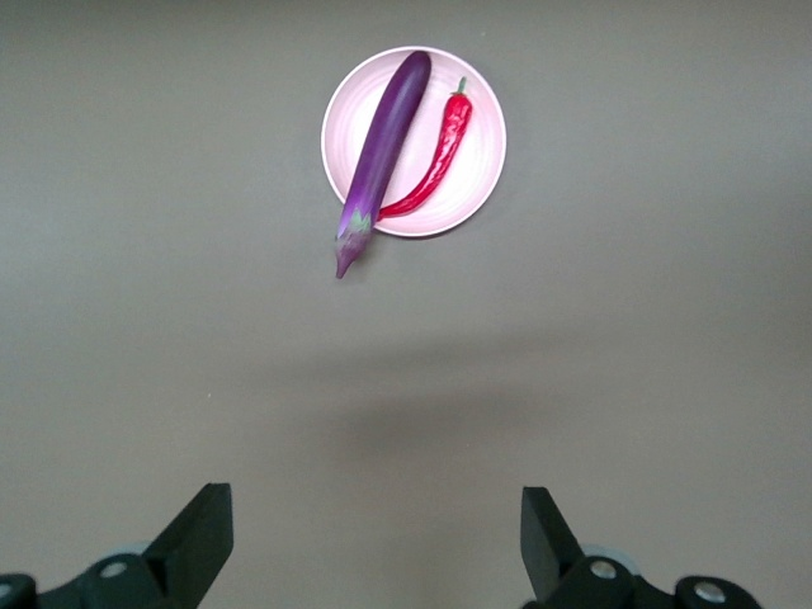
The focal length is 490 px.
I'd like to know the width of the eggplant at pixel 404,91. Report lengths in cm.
~3.7 cm
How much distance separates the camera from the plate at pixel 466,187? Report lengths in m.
~0.547 m
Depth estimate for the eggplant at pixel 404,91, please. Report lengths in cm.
~50.4 cm
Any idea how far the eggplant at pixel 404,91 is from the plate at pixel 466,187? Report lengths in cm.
~11.9 cm
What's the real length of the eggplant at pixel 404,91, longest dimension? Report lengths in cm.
~24.9 cm
